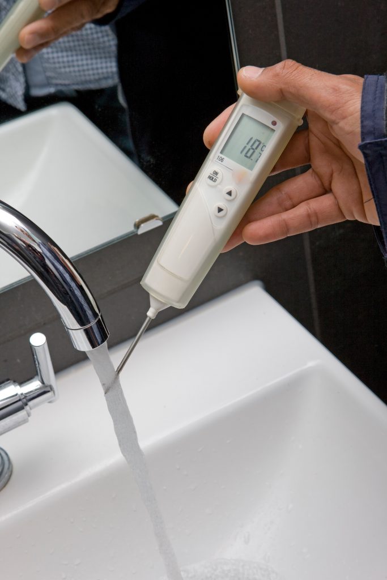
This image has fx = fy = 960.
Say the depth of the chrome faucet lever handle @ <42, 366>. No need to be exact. 64 cm.
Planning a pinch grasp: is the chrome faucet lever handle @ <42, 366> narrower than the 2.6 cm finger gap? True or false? True.
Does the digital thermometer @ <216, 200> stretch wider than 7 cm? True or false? False.
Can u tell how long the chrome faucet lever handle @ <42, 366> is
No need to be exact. 5 cm.
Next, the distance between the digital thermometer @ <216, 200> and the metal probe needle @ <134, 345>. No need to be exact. 11 cm.
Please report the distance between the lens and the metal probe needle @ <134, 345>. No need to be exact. 61 cm.
